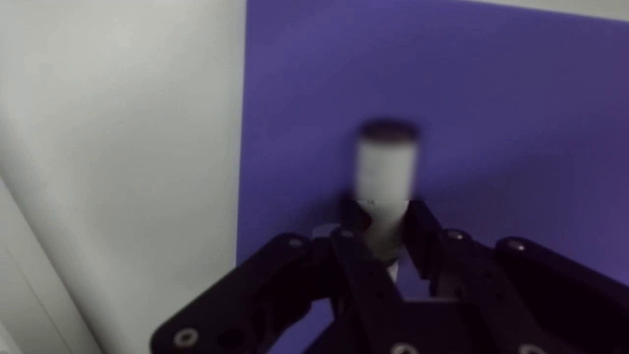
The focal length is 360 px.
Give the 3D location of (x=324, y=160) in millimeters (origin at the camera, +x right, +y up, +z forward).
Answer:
(4, 9, 169)

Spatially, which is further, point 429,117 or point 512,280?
point 429,117

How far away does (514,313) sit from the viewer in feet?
0.27

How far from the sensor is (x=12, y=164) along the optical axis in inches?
7.02

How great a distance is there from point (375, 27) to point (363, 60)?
0.01 m

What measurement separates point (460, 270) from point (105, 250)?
18.4cm

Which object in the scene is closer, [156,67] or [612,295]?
[612,295]

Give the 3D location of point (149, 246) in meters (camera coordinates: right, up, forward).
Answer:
(-0.091, -0.037, 0.196)

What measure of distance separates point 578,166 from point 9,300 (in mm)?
278

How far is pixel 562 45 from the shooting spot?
5.72 inches

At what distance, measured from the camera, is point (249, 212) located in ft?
0.60

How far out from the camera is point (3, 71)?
0.16 metres

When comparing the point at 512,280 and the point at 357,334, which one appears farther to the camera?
the point at 512,280

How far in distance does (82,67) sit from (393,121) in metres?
0.14

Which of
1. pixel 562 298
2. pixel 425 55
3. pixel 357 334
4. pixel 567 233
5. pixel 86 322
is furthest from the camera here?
pixel 86 322

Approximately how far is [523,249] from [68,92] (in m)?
0.19

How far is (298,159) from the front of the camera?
0.557ft

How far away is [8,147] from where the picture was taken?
0.17 metres

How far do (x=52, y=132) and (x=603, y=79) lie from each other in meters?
0.24

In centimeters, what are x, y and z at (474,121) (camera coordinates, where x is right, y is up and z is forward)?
(7.0, 2.5, 15.9)

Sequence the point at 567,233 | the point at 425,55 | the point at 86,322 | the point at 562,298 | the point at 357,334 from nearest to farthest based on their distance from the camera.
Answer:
the point at 357,334
the point at 562,298
the point at 425,55
the point at 567,233
the point at 86,322

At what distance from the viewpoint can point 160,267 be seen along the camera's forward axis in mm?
202

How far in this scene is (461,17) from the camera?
0.14 m
